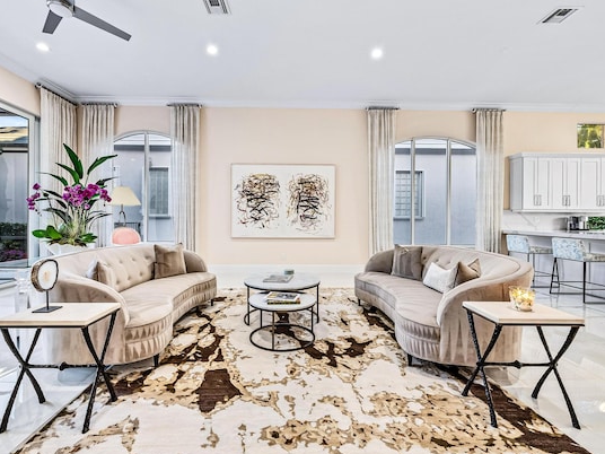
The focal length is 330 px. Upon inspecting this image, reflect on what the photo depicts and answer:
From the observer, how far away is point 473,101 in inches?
253

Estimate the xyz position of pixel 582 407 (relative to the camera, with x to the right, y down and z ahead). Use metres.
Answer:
(1.78, 1.14, 2.17)

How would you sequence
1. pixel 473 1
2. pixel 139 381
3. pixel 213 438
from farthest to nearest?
pixel 473 1 > pixel 139 381 > pixel 213 438

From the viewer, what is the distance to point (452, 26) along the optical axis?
12.7 ft

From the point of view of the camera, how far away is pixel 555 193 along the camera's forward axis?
21.1ft

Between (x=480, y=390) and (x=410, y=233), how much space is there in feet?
15.7

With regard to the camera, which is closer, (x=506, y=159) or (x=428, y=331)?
(x=428, y=331)

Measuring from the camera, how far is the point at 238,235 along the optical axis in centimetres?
629

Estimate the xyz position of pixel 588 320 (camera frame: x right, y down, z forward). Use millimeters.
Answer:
(3304, 1079, 3955)

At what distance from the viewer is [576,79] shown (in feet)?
18.0

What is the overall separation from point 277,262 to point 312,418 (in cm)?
448

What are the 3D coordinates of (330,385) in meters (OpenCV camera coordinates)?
(0.19, 1.12, 2.33)

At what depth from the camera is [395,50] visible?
174 inches

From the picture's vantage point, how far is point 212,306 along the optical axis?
4.13 m

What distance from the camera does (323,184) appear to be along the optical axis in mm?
6391

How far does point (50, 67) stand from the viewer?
4744 millimetres

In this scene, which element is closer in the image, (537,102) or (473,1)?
(473,1)

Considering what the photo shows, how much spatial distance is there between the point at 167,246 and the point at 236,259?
2.32 meters

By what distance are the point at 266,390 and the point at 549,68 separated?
5977mm

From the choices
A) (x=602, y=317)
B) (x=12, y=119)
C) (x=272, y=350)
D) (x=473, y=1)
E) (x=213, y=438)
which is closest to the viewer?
(x=213, y=438)

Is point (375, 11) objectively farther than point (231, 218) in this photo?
No

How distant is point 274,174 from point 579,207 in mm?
5852

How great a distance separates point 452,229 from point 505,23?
406 cm
